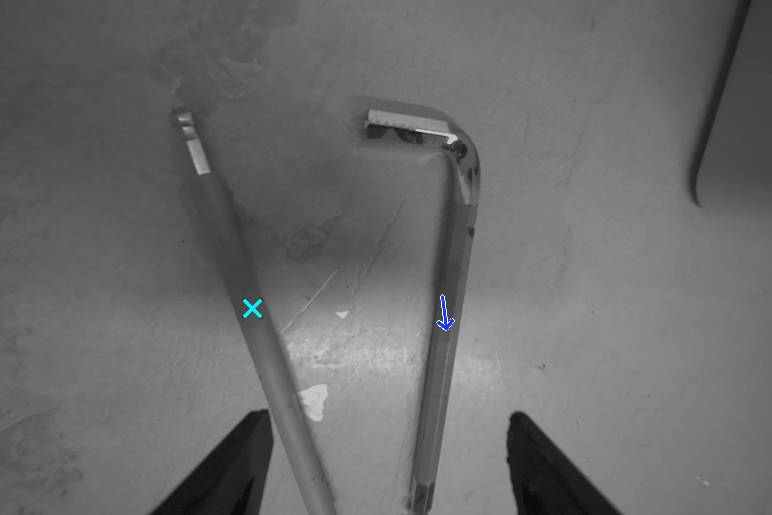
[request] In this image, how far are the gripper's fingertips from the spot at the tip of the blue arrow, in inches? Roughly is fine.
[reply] 2 inches
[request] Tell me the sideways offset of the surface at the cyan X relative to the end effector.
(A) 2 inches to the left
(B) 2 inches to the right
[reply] (A)
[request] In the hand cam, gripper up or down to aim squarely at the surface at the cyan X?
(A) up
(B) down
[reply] (A)
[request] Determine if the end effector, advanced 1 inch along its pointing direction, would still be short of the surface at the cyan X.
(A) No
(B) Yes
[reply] (B)
